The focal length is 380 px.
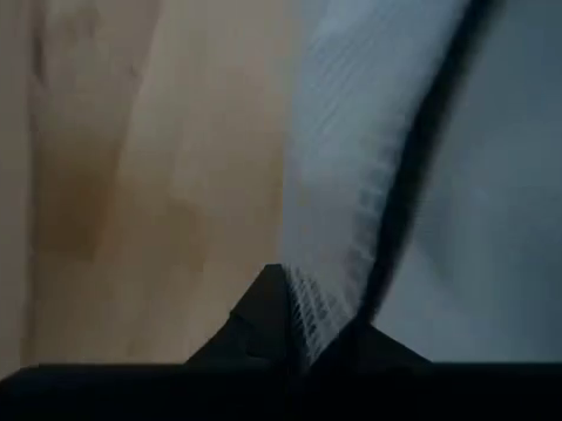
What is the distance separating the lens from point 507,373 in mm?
37

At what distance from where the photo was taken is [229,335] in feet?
0.21

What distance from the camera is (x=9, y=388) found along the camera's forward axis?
0.110 feet

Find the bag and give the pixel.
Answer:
[339,235]

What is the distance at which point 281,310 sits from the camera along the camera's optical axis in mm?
76

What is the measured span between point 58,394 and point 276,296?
0.05m

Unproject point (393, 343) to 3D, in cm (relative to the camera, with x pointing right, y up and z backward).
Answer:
(1.9, -2.2, -6.5)

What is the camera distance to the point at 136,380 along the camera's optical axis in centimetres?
3.4

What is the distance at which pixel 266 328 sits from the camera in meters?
0.07

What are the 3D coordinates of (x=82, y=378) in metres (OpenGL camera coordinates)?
(-0.019, -0.016, -0.034)

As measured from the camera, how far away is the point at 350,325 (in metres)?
0.07

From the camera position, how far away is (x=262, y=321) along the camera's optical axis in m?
0.07
